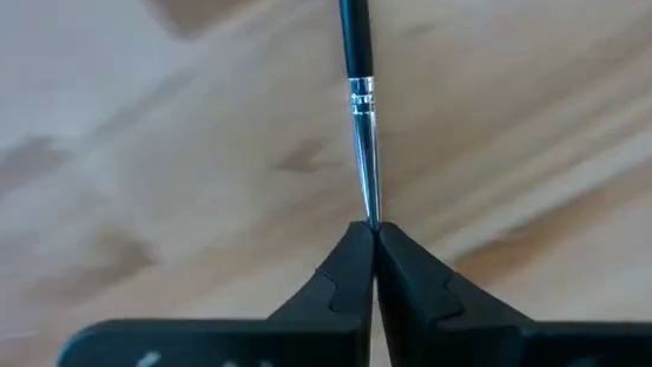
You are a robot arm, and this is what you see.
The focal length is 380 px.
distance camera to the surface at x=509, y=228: 10.9 centimetres
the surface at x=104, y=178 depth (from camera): 9.8 centimetres
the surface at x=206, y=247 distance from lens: 10.7 centimetres
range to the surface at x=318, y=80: 9.1 centimetres
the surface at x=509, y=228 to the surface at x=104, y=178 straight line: 11.1 centimetres
